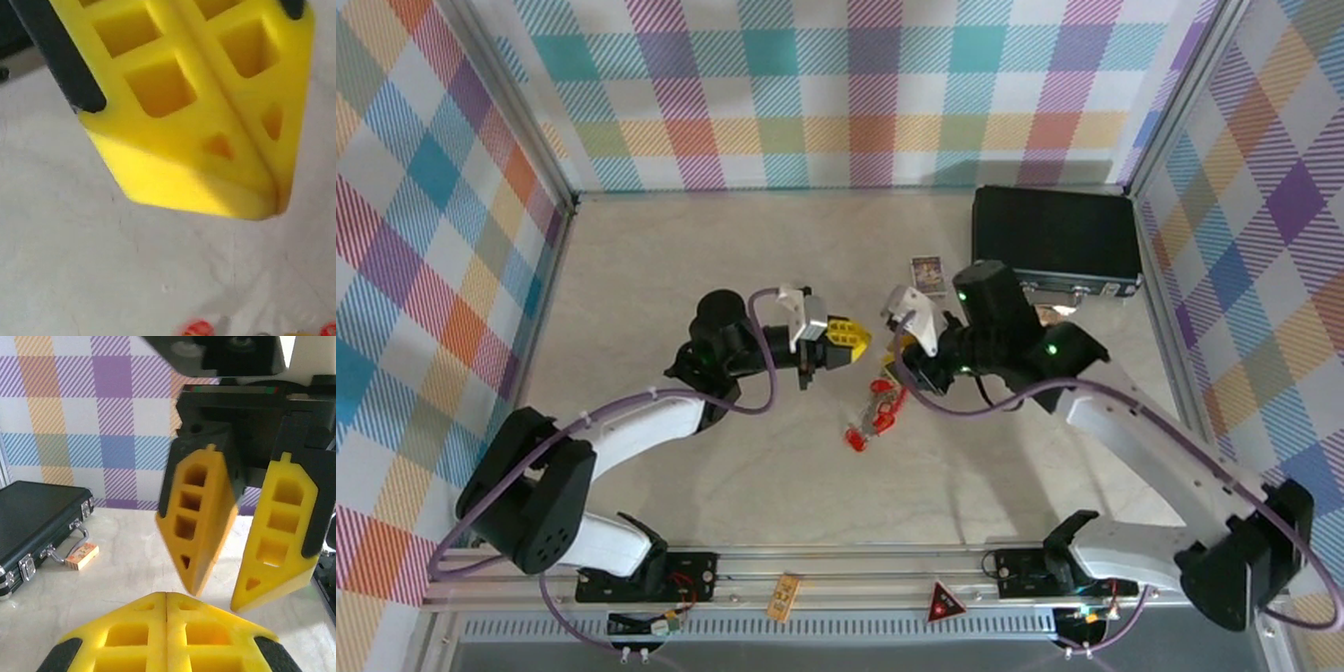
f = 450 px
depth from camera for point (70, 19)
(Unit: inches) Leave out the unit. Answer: 3.4
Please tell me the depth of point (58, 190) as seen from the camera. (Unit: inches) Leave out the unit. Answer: 15.3
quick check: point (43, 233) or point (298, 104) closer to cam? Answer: point (298, 104)
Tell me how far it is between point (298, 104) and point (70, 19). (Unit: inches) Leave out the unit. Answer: 1.8
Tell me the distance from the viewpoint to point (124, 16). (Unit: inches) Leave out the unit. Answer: 3.4
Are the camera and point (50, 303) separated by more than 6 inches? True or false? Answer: True
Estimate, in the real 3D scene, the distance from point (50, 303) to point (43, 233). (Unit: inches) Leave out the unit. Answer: 2.3
